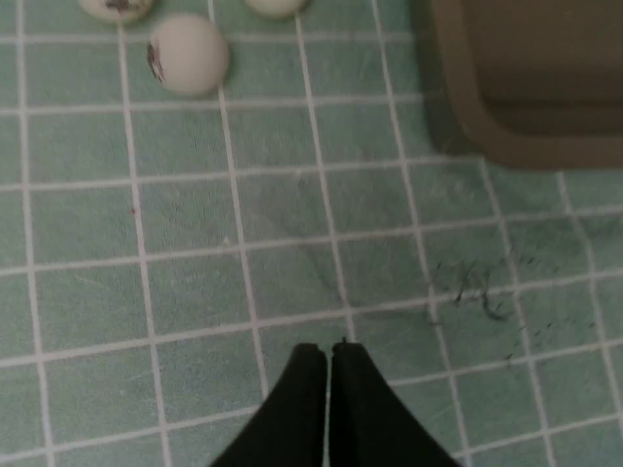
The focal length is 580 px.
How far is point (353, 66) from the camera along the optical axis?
12.93 inches

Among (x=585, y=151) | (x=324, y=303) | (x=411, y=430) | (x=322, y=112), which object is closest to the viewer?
(x=411, y=430)

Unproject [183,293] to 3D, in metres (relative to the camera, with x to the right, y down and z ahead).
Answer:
(-0.060, 0.028, 0.277)

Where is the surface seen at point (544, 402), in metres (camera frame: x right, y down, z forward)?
(0.122, 0.089, 0.306)

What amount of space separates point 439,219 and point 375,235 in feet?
0.12

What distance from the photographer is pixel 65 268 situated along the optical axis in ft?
0.88

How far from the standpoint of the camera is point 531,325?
314 millimetres

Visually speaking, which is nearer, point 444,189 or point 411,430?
point 411,430

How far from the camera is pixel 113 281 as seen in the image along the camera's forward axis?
271 mm

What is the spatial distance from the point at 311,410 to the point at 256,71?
25.5 centimetres

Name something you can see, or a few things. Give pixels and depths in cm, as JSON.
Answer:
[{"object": "ball", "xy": [189, 55], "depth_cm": 27.5}]

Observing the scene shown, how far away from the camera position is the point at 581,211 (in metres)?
0.34

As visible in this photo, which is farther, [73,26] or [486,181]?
[486,181]

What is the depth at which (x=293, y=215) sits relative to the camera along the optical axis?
0.30 meters

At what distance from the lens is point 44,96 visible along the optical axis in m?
0.28

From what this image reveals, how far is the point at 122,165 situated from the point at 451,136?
0.529 ft

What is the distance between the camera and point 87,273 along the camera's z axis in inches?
10.61

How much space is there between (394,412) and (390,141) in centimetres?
24.8
